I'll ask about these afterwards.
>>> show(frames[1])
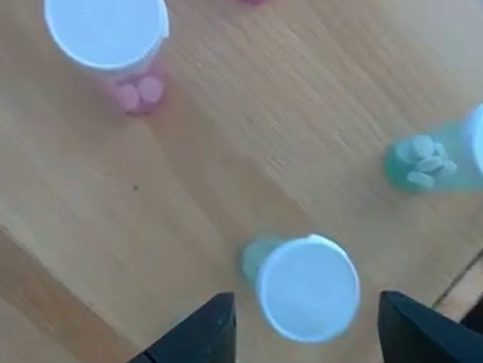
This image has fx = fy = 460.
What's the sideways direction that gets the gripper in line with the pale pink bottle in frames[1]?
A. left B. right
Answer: A. left
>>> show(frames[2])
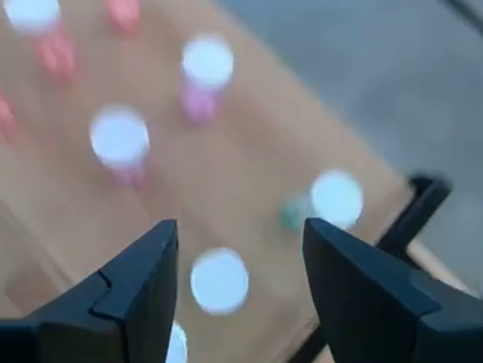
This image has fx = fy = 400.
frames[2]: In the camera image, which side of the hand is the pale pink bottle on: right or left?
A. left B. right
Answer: A. left
